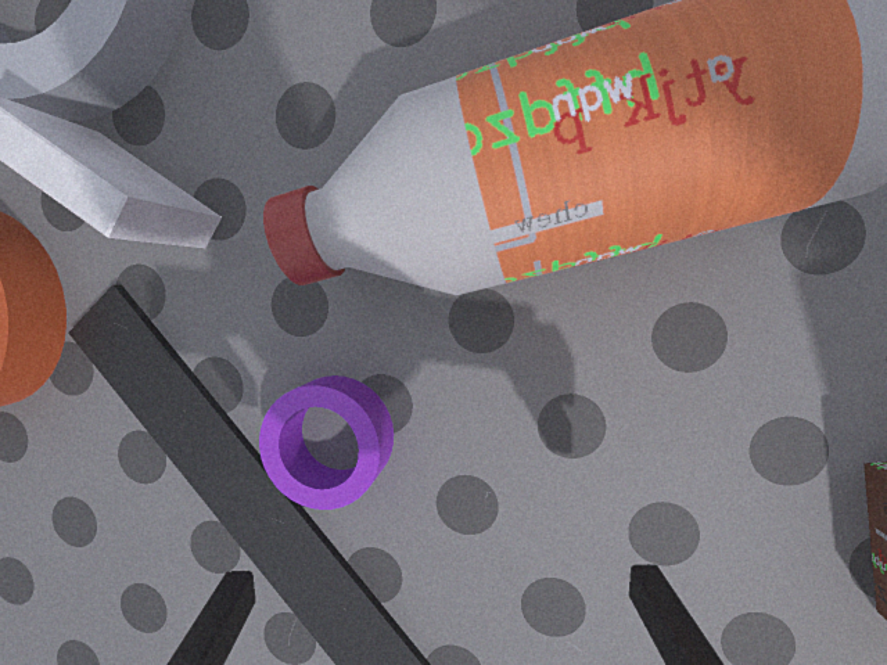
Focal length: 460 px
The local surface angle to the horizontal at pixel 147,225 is 90 deg.
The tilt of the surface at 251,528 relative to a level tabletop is 0 deg.
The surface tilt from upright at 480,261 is 40 deg.
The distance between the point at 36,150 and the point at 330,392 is 0.122 meters.
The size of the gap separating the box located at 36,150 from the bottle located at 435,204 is 0.042 meters.
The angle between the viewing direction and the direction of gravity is 12 deg.
